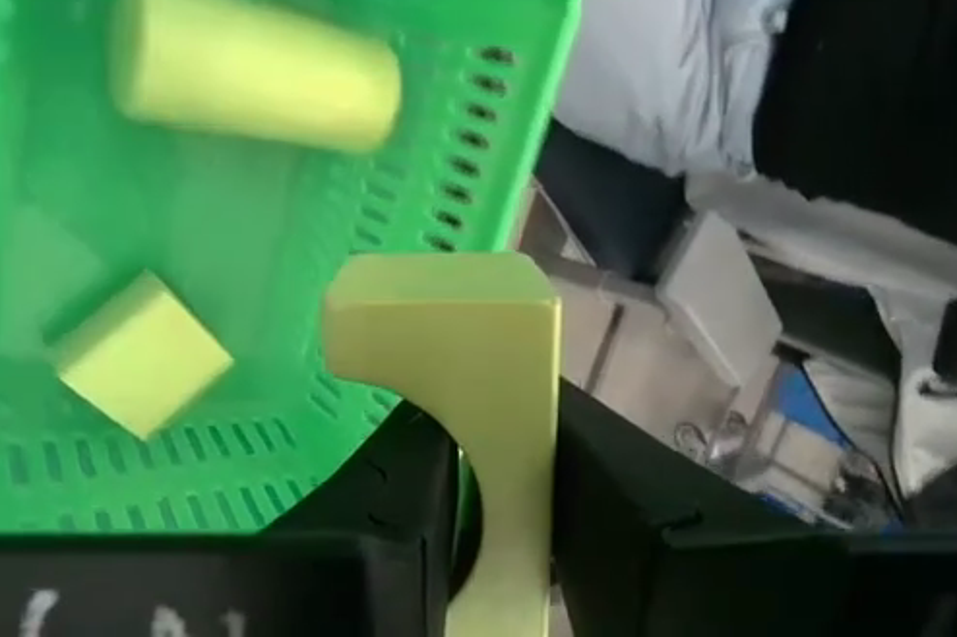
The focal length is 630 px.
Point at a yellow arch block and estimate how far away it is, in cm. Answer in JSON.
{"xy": [456, 335], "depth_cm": 8.1}
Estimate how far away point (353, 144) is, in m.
0.158
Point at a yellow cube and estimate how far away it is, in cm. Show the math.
Position in the image: (140, 351)
Edge pixels: (90, 404), (189, 314)
Span in pixels = sqrt((189 - 90)**2 + (404 - 314)**2) = 134 px
Physical span ~ 3.1 cm
Distance = focal length * physical span / span in pixels = 630 * 3.1 / 134 = 14.6 cm
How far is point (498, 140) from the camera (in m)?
0.150
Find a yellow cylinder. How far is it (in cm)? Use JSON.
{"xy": [256, 82], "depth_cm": 13.2}
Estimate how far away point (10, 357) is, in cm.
15.0
